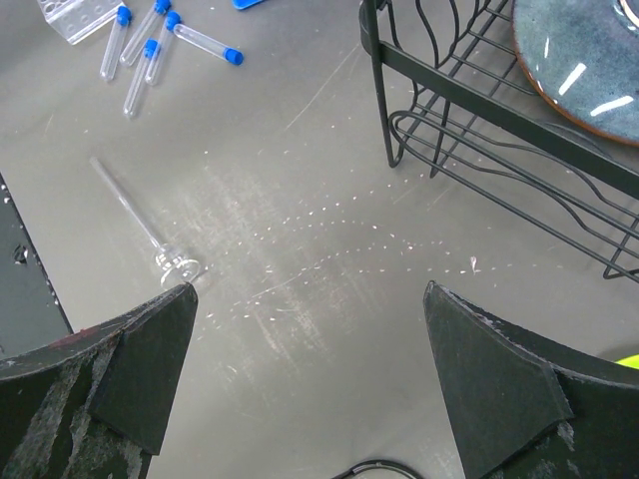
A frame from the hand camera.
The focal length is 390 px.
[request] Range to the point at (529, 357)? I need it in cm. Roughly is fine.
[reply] About 8 cm from the camera.
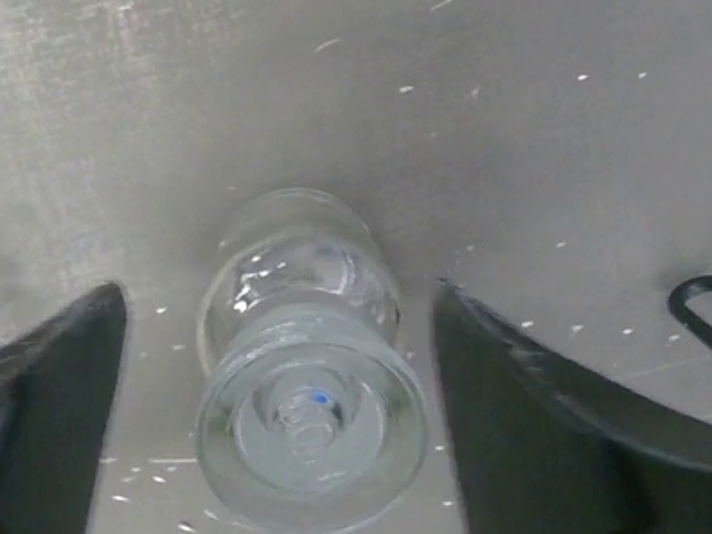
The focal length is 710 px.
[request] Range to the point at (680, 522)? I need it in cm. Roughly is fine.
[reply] About 6 cm from the camera.
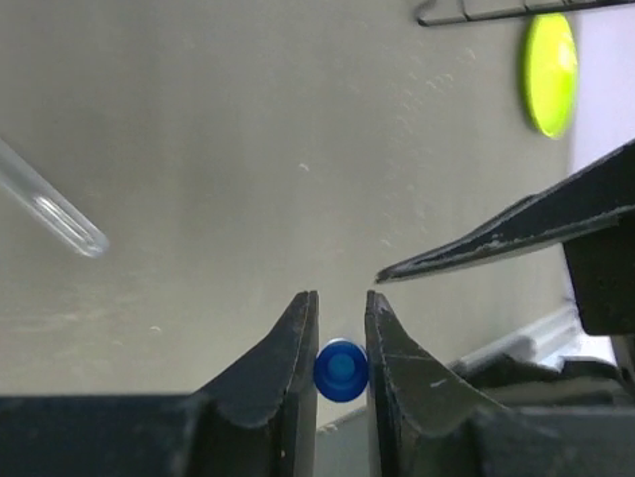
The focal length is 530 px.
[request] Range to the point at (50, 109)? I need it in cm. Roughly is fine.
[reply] About 24 cm from the camera.
